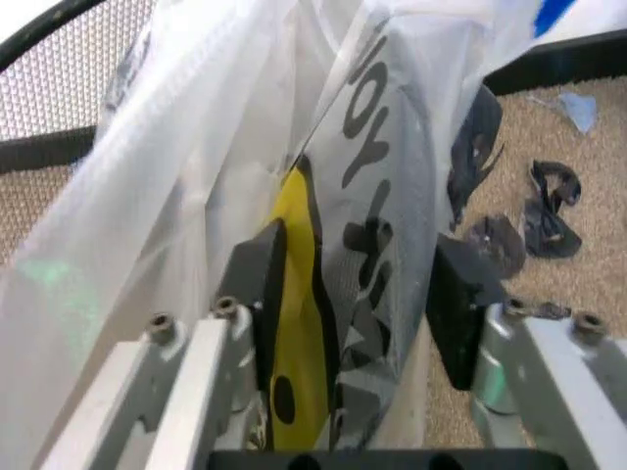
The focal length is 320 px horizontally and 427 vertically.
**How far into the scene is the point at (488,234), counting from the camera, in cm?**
37.1 centimeters

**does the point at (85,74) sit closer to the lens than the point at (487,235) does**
no

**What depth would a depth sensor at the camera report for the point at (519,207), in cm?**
37.6 centimeters

